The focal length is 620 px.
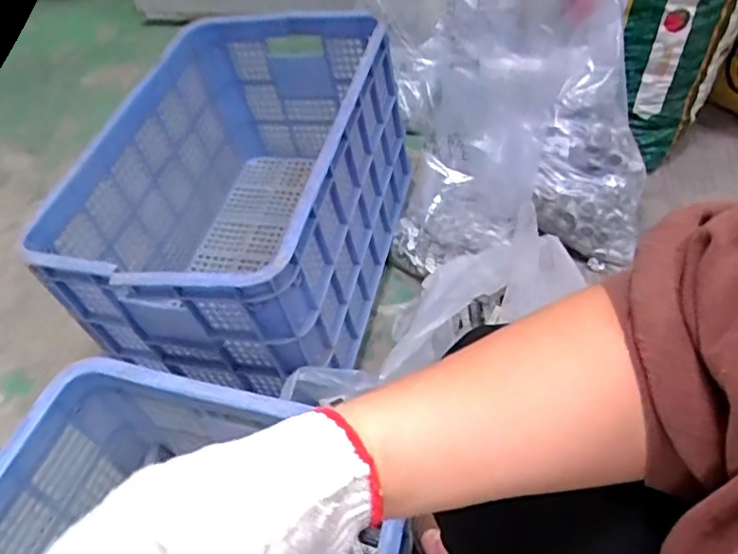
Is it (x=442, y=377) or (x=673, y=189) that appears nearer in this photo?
(x=442, y=377)

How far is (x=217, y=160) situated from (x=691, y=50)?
791 millimetres

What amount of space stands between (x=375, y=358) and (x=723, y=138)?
29.34 inches

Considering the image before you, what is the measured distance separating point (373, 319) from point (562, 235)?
32.0cm

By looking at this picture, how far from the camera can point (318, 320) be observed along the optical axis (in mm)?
733

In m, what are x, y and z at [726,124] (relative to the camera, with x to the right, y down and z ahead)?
(0.627, -0.267, 1.091)

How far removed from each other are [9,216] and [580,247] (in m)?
0.98

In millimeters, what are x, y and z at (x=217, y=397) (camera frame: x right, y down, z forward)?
(-136, 108, 560)

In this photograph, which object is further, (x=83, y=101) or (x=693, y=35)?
(x=83, y=101)

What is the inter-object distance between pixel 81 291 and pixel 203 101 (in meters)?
0.40

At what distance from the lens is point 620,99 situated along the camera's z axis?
92.6cm

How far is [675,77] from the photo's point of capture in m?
1.01

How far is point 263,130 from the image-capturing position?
1088 mm

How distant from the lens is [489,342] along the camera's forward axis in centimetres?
30.0

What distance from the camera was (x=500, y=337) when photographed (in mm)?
300

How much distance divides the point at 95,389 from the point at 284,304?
7.93 inches

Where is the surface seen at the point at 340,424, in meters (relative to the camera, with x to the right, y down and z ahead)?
(-0.012, 0.061, 0.258)

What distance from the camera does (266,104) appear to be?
3.450ft

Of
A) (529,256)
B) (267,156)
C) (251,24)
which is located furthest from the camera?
(267,156)

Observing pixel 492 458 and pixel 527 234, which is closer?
pixel 492 458

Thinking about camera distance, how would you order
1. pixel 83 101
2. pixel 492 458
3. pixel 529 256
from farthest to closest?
pixel 83 101 > pixel 529 256 > pixel 492 458

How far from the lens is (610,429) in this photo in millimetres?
276

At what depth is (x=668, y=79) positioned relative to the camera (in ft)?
3.25
